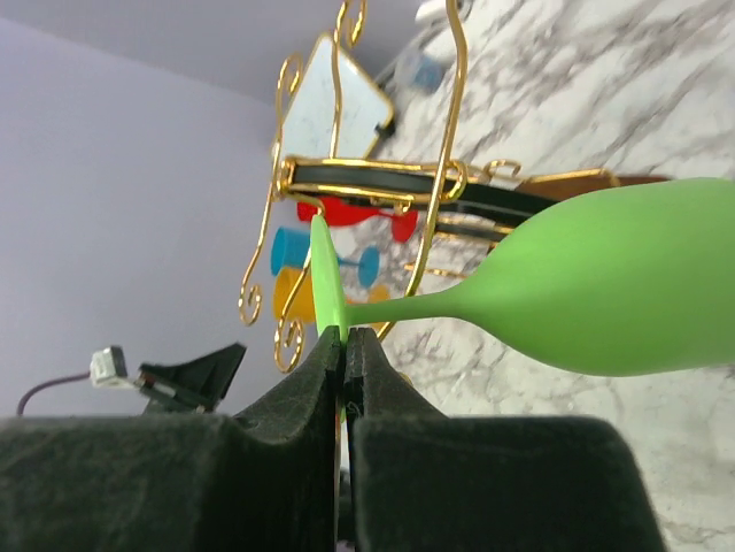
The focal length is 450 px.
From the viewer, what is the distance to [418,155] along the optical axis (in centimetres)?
71.3

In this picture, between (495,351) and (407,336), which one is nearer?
(495,351)

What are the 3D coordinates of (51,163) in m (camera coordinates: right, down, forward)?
(-0.567, -0.203, 0.795)

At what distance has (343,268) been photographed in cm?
89.0

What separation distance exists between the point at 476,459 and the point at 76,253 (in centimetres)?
92.8

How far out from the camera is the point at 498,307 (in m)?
0.17

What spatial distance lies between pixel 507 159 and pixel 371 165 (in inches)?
13.86

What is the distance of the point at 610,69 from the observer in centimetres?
42.8

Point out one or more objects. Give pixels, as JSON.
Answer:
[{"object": "gold wire", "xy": [454, 115]}, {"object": "green wine glass", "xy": [609, 288]}]

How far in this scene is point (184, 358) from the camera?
0.85 m

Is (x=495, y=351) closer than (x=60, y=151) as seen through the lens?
Yes

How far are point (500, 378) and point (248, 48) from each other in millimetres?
753

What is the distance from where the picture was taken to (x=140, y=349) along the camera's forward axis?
32.35 inches

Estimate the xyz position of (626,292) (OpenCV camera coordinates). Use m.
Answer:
(0.091, 0.005, 0.160)

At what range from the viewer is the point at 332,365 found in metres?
0.11

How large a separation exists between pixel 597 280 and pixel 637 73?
1.123 ft

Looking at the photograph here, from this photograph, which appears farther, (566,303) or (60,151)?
(60,151)

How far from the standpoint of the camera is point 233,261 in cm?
92.9
